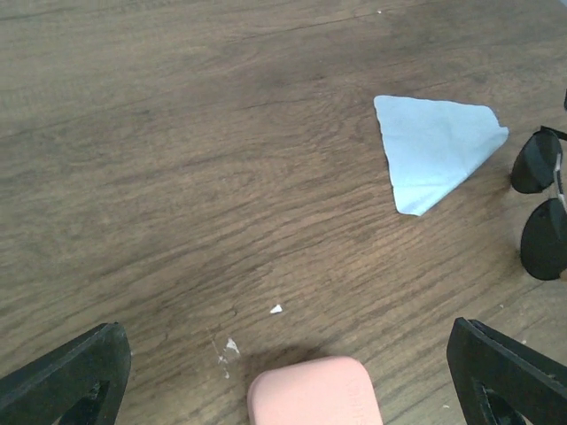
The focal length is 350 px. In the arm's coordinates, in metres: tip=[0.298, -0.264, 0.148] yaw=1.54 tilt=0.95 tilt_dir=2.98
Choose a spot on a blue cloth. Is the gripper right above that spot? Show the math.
Blue cloth: at (438, 152)
Where the gripper would land: (254, 374)
Gap right in the picture: about 0.166 m
Gap up in the picture: about 0.191 m
Picture right, in the arm's axes = (cos(yaw), sin(yaw)) = (cos(1.54), sin(1.54)) = (0.031, 1.000)
Picture up, in the arm's axes = (-sin(yaw), cos(yaw)) = (-1.000, 0.031)
Move = gap right * picture right + gap up * picture up = 0.166 * (0.031, 1.000) + 0.191 * (-1.000, 0.031) = (-0.186, 0.172) m
Target = tip + move = (0.298, -0.264) + (-0.186, 0.172) = (0.112, -0.092) m
Distance to move = sqrt((-0.186)^2 + 0.172^2) = 0.253 m
Lined up (within 0.02 m)? 0.253 >= 0.02, so no
